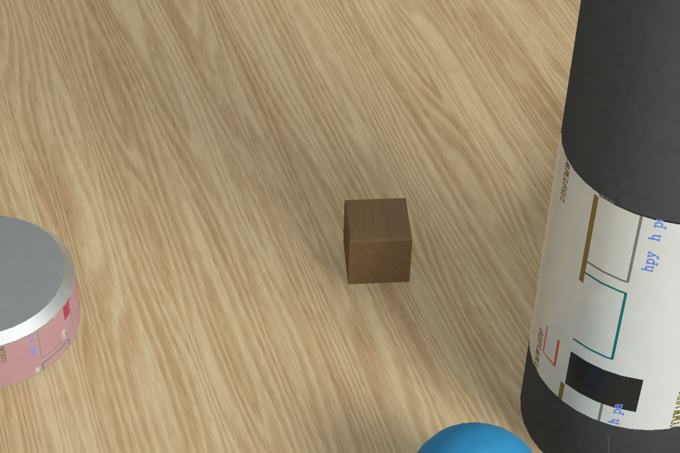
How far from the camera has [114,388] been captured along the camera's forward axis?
68.8cm

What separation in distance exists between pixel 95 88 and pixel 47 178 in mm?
77

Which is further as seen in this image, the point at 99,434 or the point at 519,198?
the point at 519,198

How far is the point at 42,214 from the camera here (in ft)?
2.53

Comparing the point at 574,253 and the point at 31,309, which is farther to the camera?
the point at 31,309

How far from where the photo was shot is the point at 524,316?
0.73 metres

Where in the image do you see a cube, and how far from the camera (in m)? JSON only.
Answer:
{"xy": [377, 241], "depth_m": 0.719}

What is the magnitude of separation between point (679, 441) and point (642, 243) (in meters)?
0.12

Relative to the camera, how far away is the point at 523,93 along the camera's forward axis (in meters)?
0.85

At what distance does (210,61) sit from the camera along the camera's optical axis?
865mm

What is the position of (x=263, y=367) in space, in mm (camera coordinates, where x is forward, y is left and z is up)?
(699, 35, -64)

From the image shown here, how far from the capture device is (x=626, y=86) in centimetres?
52.1

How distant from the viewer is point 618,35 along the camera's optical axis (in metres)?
0.51

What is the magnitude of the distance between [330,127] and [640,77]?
32.8 cm

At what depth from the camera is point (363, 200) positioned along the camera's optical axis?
0.74m

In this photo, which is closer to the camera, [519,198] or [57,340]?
[57,340]

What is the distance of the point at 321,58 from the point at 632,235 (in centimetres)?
34.6

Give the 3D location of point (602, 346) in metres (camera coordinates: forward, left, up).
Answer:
(0.601, -0.103, -0.047)
